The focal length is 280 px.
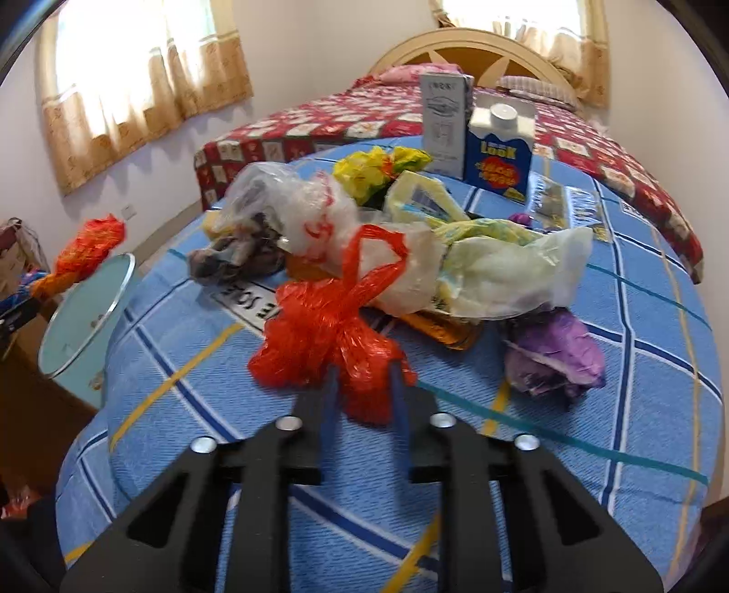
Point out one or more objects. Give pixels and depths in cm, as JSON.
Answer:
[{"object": "blue checked cloth", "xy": [205, 411], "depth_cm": 12.6}, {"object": "yellow wrapper", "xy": [373, 169], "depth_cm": 20.5}, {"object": "red plastic bag", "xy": [327, 332], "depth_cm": 12.3}, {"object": "purple wrapper", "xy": [556, 355], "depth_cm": 10.3}]

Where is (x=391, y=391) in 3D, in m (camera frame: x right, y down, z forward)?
(0.012, 0.034, 0.100)

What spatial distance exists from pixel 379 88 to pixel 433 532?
2064 mm

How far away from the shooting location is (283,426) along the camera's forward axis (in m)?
0.074

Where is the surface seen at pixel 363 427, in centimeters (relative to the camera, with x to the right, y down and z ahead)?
(0.2, 5.9, 12.1)

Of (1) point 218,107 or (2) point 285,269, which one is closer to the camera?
(2) point 285,269

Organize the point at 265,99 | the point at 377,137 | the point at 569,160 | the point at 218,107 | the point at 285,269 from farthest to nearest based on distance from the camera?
the point at 265,99 → the point at 218,107 → the point at 377,137 → the point at 569,160 → the point at 285,269

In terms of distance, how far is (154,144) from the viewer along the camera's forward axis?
121.8cm

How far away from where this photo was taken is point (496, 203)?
0.249 meters

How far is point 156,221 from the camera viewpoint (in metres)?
1.463

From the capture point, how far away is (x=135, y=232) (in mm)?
1342

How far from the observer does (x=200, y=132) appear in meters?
1.486

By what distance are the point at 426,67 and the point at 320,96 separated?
51.23 inches

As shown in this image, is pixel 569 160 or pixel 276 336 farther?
pixel 569 160

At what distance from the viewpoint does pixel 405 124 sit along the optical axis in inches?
21.45

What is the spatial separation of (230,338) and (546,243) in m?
0.183

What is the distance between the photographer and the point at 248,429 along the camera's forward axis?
12.0cm

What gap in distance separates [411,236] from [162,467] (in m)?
0.174
